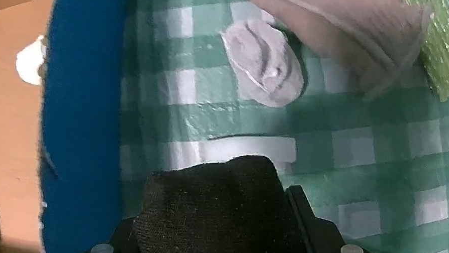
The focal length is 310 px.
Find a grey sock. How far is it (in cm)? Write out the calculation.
Location: (264, 62)
Edges: (247, 19), (281, 106)
Apparent size = sqrt((281 - 247)**2 + (106 - 19)**2) = 93 px
Real size ~ 6.6 cm
Depth = focal length * real size / apparent size = 310 * 6.6 / 93 = 22.0 cm
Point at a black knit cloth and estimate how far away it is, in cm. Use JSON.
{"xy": [216, 231], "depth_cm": 7.7}
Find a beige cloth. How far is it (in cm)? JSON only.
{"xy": [340, 1], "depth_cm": 19.6}
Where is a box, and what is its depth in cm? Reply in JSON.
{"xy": [43, 146], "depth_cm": 13.4}
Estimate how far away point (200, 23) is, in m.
0.255
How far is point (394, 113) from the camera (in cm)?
22.7
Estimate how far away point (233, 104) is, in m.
0.241
